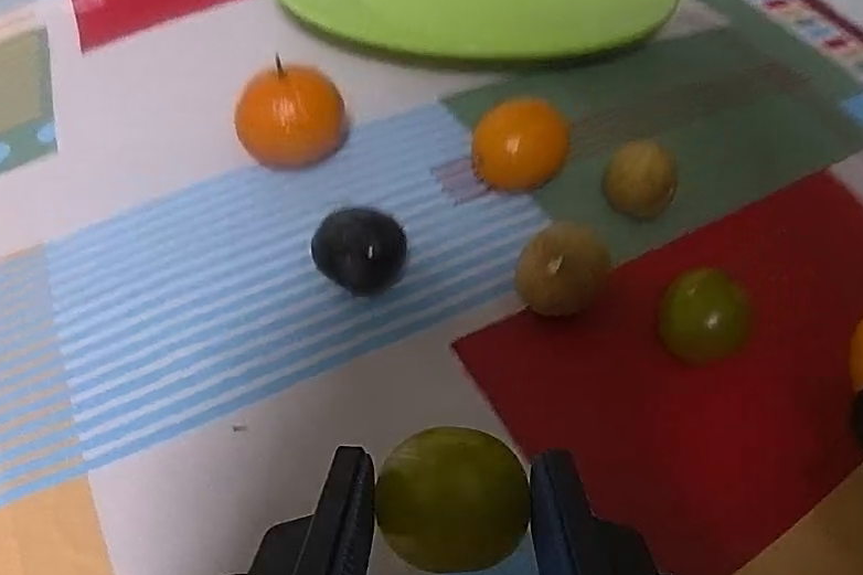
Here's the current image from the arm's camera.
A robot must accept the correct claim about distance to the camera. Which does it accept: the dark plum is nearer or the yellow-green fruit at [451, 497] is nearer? The yellow-green fruit is nearer
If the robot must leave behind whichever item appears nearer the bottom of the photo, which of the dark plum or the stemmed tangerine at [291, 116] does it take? The stemmed tangerine
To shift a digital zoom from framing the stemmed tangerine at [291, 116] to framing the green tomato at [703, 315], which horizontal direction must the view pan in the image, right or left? Right
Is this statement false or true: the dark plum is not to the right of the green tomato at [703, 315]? True
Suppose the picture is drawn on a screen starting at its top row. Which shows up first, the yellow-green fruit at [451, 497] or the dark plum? The dark plum
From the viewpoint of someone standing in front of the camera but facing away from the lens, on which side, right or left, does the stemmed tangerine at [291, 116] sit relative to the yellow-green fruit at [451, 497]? Left
